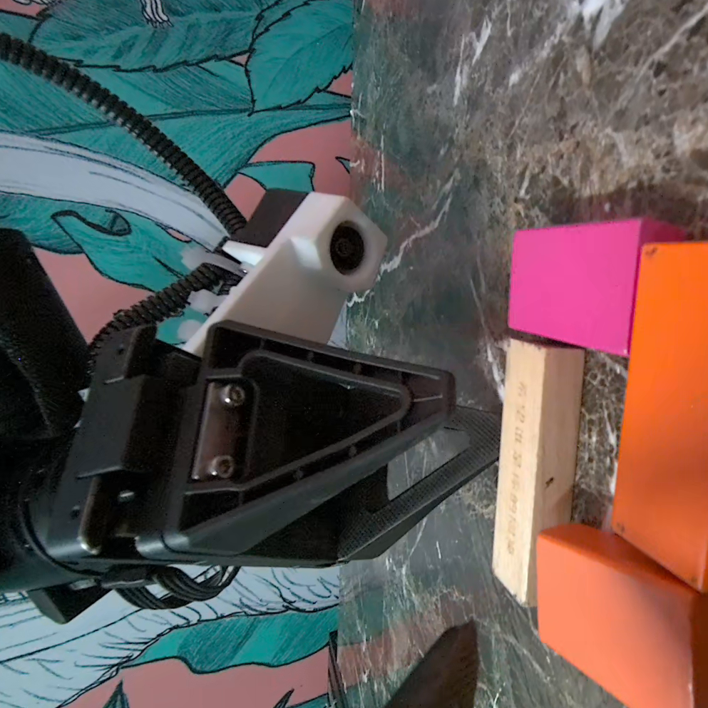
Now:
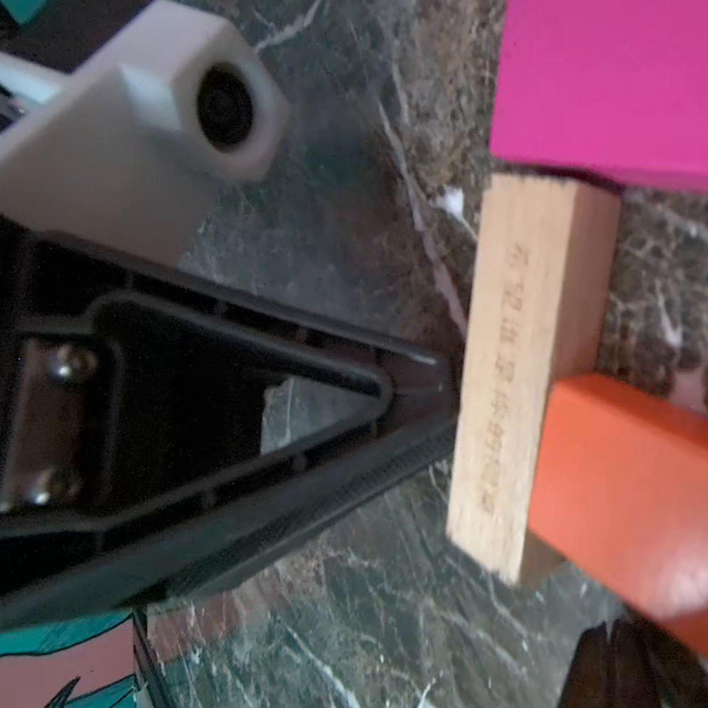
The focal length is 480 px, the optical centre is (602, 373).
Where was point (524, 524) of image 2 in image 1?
[527, 562]
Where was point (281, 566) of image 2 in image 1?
[416, 601]
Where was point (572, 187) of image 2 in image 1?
[543, 350]
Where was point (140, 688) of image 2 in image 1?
[330, 705]
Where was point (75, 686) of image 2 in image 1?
[290, 696]
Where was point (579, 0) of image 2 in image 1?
[542, 246]
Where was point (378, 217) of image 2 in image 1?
[470, 351]
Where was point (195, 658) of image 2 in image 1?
[365, 678]
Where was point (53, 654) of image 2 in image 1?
[279, 667]
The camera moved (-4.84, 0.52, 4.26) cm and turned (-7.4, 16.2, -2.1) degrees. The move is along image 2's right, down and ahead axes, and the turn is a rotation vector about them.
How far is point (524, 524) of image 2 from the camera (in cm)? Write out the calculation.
Same point in image 1: (527, 562)
Lens distortion: small, but non-square pixels can throw off triangulation
Depth ~ 9.5 cm
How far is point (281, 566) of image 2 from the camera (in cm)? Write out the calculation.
Same point in image 1: (416, 601)
Lens distortion: small, but non-square pixels can throw off triangulation
Depth ~ 21.1 cm
